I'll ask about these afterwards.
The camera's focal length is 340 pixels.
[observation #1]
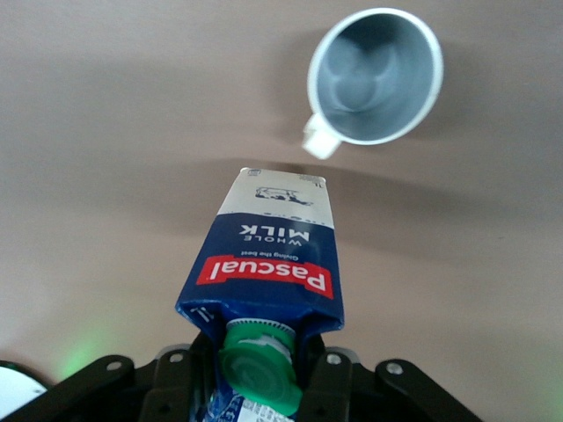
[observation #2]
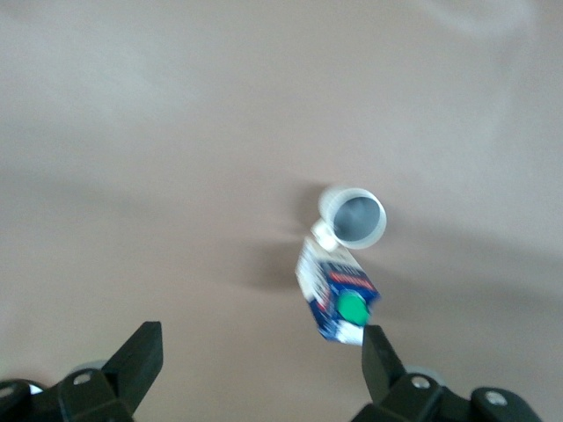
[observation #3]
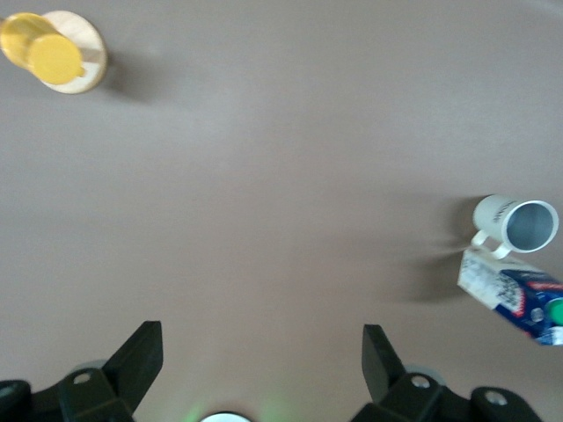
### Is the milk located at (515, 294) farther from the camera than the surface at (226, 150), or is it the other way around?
surface at (226, 150)

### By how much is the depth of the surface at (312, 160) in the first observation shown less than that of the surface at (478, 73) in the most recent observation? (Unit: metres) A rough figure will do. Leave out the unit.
0.23

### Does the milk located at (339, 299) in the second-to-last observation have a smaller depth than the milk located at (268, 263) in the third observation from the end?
No.

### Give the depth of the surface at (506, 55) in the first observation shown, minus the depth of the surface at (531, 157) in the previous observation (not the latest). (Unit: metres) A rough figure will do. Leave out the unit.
-0.31

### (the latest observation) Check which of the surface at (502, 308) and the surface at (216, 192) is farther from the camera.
surface at (216, 192)

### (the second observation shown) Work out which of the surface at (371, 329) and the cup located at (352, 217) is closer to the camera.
surface at (371, 329)

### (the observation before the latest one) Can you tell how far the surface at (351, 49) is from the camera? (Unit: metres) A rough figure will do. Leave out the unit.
0.54

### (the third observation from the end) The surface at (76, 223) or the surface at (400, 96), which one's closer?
surface at (400, 96)

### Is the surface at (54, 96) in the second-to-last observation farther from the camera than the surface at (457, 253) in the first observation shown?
Yes.

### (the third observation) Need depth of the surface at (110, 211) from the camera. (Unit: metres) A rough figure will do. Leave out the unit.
0.64

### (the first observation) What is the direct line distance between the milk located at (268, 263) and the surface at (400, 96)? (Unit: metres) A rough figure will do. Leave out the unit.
0.20

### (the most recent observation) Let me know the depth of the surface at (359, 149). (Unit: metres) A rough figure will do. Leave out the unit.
0.60

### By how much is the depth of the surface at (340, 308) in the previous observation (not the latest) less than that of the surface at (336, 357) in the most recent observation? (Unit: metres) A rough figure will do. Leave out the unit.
0.28

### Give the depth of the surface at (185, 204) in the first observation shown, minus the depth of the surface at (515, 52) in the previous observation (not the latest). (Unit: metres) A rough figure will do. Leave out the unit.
-0.18

